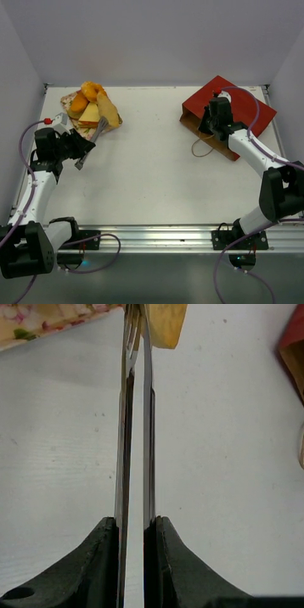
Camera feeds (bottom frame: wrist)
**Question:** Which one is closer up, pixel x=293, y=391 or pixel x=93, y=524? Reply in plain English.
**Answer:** Measured from the camera, the closer of pixel x=293, y=391 and pixel x=93, y=524 is pixel x=93, y=524.

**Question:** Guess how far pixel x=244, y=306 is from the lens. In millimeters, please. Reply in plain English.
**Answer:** Looking through the camera, pixel x=244, y=306 is about 466 millimeters away.

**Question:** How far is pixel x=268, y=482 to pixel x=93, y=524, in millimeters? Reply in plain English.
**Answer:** The direct distance between pixel x=268, y=482 and pixel x=93, y=524 works out to 265 millimeters.

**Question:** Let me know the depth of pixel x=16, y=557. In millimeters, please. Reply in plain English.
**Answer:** Pixel x=16, y=557 has a depth from the camera of 252 millimeters.

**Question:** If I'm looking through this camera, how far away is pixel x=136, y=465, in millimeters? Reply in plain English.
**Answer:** From the viewpoint of this photo, pixel x=136, y=465 is 329 millimeters away.

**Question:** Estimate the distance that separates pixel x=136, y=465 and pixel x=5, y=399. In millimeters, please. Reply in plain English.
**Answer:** The estimated distance from pixel x=5, y=399 to pixel x=136, y=465 is 132 millimeters.

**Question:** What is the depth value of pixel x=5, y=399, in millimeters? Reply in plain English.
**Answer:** Along the camera's viewing axis, pixel x=5, y=399 is 262 millimeters out.

